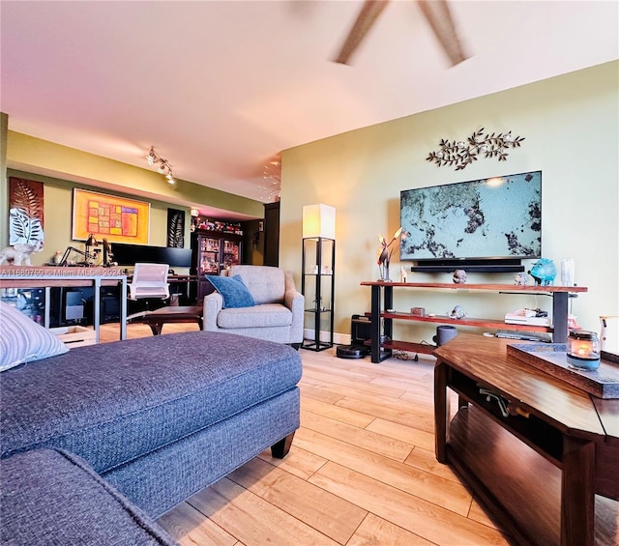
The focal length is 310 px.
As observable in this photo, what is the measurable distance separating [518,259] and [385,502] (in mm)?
2232

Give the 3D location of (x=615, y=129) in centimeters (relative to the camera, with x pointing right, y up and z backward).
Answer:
(223, 104, -225)

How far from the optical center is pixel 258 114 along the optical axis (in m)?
3.12

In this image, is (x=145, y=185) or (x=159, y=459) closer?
(x=159, y=459)

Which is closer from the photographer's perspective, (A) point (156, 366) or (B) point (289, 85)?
(A) point (156, 366)

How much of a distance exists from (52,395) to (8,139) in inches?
175

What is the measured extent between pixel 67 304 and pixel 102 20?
356 centimetres

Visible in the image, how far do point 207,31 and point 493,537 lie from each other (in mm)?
2917

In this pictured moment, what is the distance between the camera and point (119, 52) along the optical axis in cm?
228

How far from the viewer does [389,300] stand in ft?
10.0

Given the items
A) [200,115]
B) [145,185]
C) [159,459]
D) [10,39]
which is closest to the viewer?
[159,459]

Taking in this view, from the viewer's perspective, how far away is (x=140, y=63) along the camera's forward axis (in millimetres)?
2393

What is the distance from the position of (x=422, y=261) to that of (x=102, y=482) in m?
2.84

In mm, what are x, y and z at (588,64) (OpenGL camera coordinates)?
(2097, 1570, -2316)

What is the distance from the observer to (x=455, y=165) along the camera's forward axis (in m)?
2.84

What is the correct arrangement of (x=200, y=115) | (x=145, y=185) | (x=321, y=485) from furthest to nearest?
(x=145, y=185)
(x=200, y=115)
(x=321, y=485)

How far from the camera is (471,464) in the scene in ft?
3.74

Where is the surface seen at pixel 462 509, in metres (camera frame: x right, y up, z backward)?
(0.49, -0.76, -0.99)

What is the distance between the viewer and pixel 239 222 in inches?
318

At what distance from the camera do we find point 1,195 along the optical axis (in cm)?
315

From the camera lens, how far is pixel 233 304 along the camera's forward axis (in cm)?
294

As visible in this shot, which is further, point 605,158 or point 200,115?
point 200,115

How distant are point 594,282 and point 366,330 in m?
1.79
